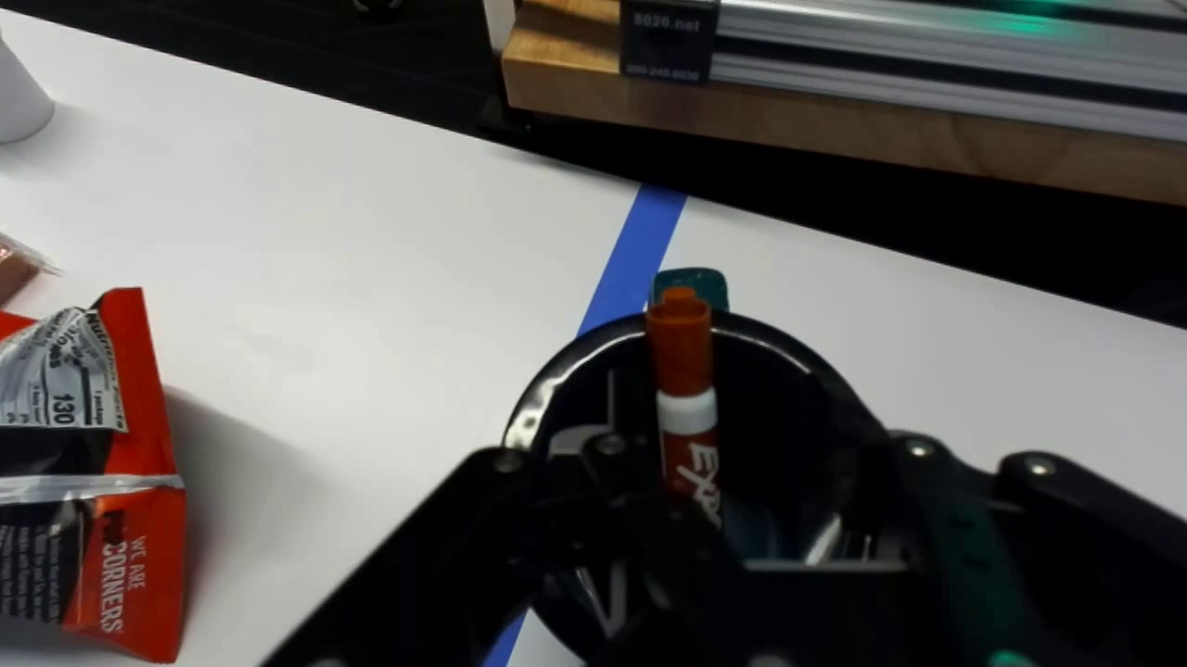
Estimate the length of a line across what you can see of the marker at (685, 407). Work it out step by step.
True size ≈ 1.7 cm
Endpoints: (658, 409), (716, 405)
Size in pixels = √((716 − 658)² + (409 − 405)²) = 58 px
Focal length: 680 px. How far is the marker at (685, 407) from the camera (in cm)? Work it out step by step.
Distance from the camera = focal length × true size / size in pixels = 680 × 1.7 / 58 = 19.9 cm
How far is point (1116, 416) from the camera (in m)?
0.279
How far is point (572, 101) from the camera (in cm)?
31.3
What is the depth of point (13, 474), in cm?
21.0
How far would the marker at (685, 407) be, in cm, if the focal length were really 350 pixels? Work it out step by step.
Distance from the camera = focal length × true size / size in pixels = 350 × 1.7 / 58 = 10.3 cm
